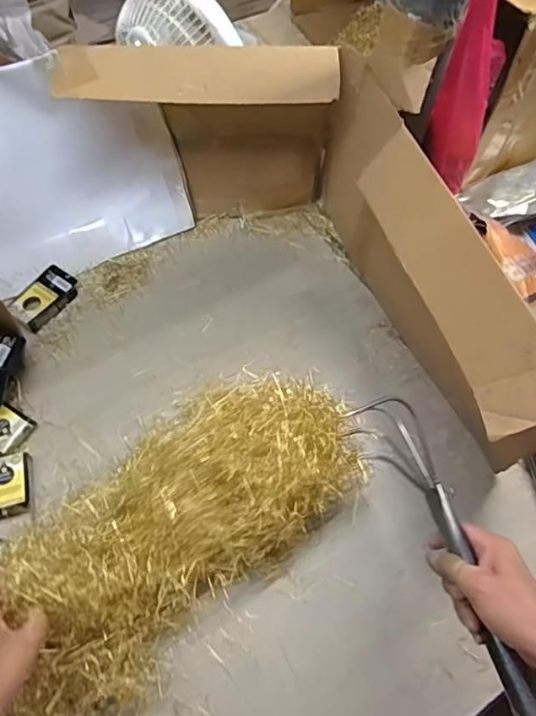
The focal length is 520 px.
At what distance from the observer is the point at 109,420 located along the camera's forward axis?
68.8cm

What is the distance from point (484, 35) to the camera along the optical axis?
597 millimetres

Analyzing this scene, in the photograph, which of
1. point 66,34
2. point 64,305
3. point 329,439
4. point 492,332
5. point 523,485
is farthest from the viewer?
point 66,34

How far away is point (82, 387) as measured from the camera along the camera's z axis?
0.718 meters

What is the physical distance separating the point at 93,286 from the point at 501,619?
664 millimetres

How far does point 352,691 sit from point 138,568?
26.1cm

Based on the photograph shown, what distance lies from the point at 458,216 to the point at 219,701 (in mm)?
555

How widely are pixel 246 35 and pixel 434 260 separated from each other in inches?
32.74

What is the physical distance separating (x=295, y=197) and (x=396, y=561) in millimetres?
573

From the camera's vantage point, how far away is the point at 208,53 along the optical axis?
68.2 cm

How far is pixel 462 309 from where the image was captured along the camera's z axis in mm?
529

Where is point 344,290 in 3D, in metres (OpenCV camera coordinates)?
(0.118, -0.105, 0.797)

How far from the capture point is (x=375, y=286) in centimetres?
78.8

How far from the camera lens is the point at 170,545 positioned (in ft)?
1.726

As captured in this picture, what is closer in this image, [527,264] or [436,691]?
[436,691]

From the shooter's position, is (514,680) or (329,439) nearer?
(514,680)

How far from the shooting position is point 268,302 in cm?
78.2

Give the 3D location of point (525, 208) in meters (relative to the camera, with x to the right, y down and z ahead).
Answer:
(0.402, -0.234, 0.804)

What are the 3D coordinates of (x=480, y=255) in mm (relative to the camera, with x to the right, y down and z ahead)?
(211, -102, 512)

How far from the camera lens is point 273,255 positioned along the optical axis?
2.706 ft

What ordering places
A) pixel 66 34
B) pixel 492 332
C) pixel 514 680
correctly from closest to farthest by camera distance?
1. pixel 514 680
2. pixel 492 332
3. pixel 66 34

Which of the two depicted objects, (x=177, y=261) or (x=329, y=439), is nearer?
(x=329, y=439)

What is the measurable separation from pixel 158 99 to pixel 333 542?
579 millimetres
